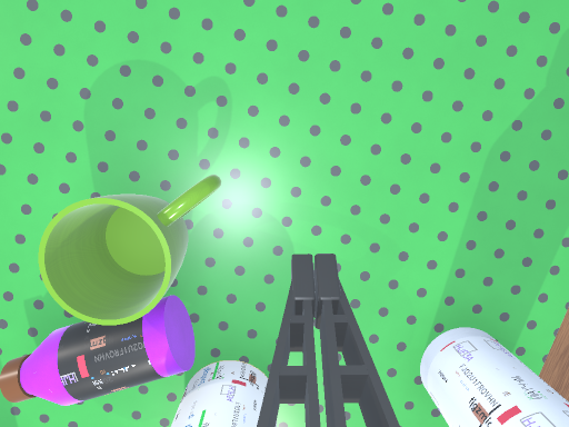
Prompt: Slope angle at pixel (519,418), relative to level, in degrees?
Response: 90

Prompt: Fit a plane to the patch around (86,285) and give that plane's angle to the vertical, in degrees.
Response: 4

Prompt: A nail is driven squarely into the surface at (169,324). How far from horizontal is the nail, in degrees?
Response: 1

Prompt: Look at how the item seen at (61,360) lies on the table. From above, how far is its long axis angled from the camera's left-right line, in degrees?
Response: 17

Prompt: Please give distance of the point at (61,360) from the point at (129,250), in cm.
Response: 8.2

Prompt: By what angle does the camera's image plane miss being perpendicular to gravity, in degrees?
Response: 9

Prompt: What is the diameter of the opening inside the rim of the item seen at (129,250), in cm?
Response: 6.8

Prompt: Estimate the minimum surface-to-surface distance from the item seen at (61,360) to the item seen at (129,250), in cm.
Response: 0.7

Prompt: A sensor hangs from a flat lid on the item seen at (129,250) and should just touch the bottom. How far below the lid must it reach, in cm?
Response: 6.5

